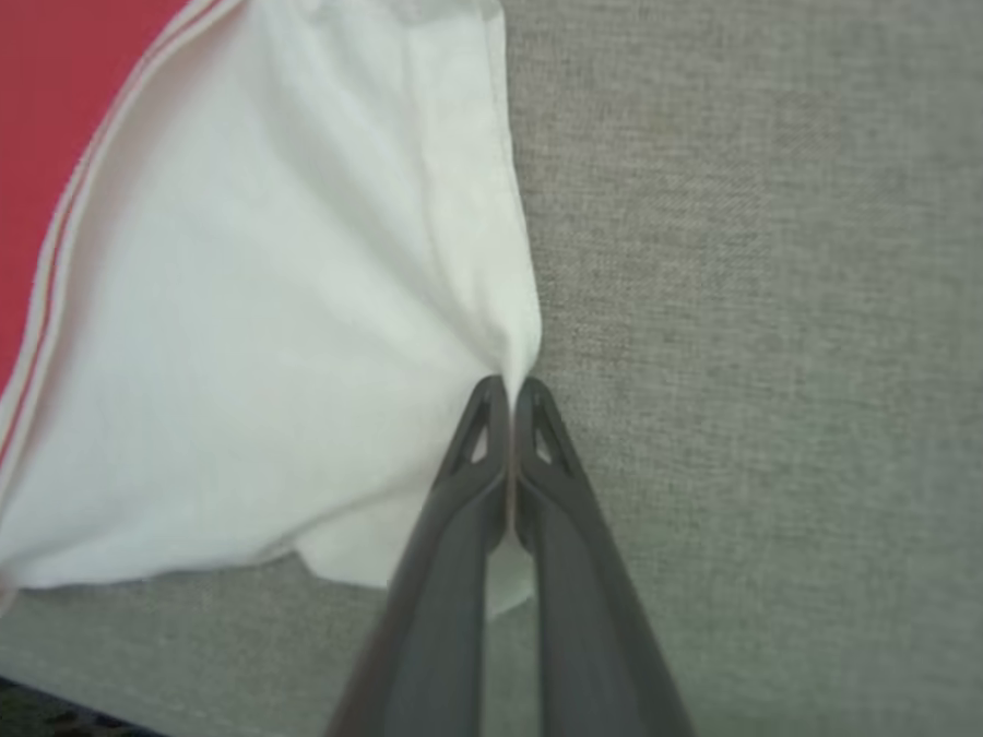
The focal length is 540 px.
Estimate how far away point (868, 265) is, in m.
0.106
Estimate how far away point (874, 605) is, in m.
0.100
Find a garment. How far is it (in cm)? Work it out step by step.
Location: (265, 309)
Opposite edges: (139, 48), (178, 567)
Apparent span = √((178 - 139)² + (567 - 48)²) = 520 px
True span ≈ 12.2 cm
Distance from the camera = focal length · true span / apparent span = 540 · 12.2 / 520 = 12.7 cm
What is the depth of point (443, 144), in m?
0.113
